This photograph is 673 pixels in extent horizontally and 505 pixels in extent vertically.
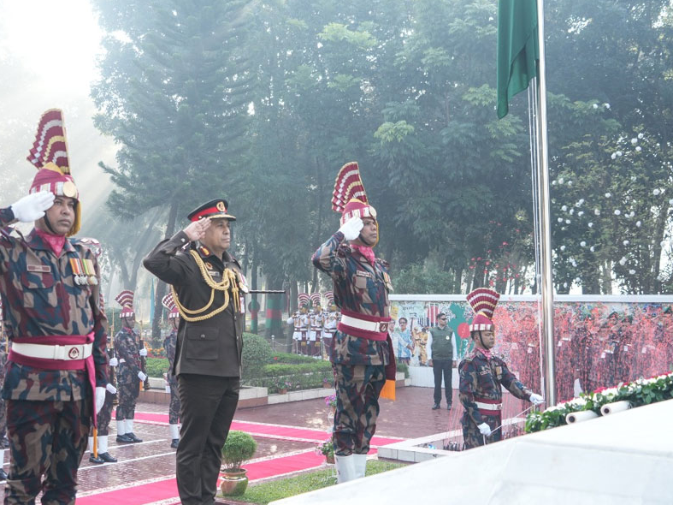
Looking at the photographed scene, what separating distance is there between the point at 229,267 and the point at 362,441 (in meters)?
1.66

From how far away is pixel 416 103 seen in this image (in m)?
31.4

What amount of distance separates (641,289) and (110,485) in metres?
18.4

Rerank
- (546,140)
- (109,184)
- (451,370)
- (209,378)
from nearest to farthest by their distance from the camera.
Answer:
(209,378), (546,140), (451,370), (109,184)

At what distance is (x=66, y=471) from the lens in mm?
4510

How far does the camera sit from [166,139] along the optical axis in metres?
30.6

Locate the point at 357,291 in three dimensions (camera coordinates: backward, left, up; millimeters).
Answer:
(-6403, -160, -294)

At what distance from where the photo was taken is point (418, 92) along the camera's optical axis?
3209 centimetres

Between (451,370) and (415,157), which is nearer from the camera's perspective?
(451,370)

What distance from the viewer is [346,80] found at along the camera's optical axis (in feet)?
105

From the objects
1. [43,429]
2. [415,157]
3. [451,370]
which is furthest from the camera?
[415,157]

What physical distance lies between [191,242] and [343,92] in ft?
91.7

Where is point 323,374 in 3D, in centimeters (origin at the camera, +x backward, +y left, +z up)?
(-2008, 31, -289)

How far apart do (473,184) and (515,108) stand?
3138 millimetres

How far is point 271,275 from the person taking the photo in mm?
37454

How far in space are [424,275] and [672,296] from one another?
1103 centimetres

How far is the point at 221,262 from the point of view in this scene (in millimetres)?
5840

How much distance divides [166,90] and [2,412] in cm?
2249

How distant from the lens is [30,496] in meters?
4.35

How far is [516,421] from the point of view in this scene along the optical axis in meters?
11.5

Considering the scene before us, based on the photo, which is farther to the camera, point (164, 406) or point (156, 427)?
point (164, 406)

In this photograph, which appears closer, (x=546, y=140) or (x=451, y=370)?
(x=546, y=140)

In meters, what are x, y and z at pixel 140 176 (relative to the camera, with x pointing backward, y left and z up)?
(-30.58, 7.18, 2.77)
